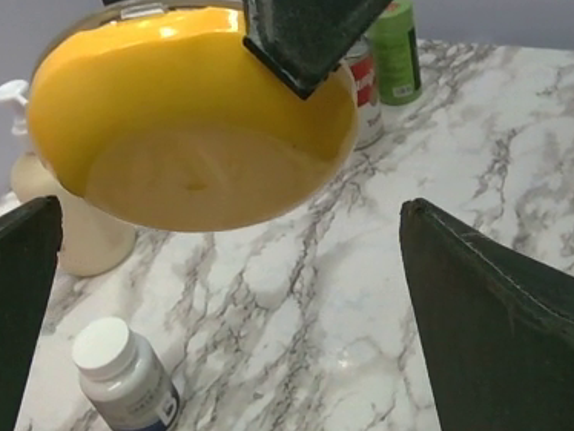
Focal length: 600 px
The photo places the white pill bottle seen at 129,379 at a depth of 375 millimetres.
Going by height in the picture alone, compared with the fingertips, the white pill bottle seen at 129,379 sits lower.
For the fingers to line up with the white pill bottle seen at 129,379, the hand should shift 72 millimetres to the left.
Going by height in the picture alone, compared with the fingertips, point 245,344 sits lower.
